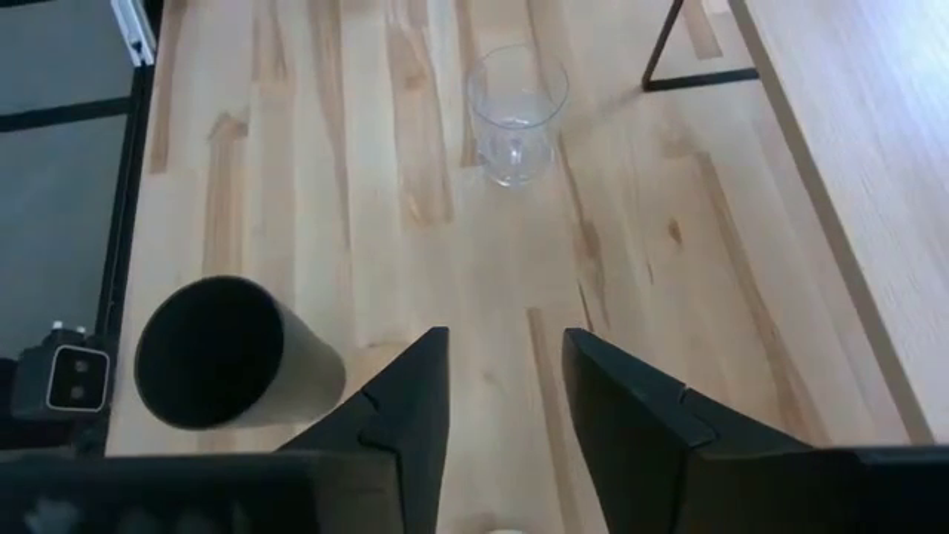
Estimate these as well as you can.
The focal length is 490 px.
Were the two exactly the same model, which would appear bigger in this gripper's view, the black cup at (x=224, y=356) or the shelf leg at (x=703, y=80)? The black cup
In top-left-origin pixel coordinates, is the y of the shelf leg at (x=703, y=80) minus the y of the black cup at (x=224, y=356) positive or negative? Negative
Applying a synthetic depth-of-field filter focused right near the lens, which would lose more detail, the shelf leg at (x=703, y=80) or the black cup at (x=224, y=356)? The shelf leg
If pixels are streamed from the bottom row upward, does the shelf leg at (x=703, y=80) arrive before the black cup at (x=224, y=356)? No
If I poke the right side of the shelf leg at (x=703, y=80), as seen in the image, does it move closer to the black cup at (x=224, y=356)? Yes
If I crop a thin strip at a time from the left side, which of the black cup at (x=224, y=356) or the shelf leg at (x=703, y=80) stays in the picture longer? The shelf leg
